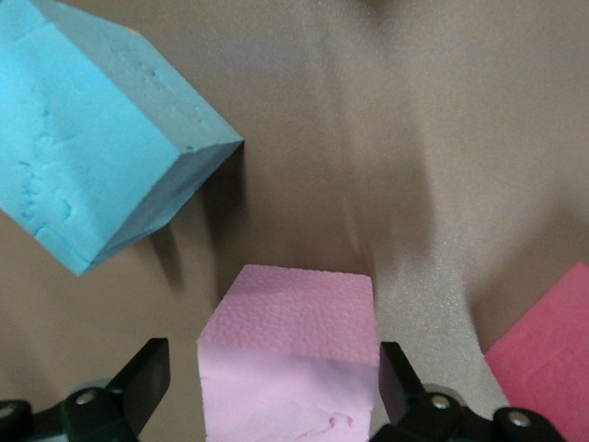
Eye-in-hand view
Shifting the pink block @ [290, 359] which way, right or left in the camera view, would widen the horizontal gap between it and the light blue block @ [101, 138]?
Answer: right
Which side of the pink block @ [290, 359], left or right in the camera view, faces away from the light blue block @ [101, 138]?
Answer: right
Viewed upside down, would the pink block @ [290, 359] look lower in the photo than the light blue block @ [101, 138]?
Answer: no
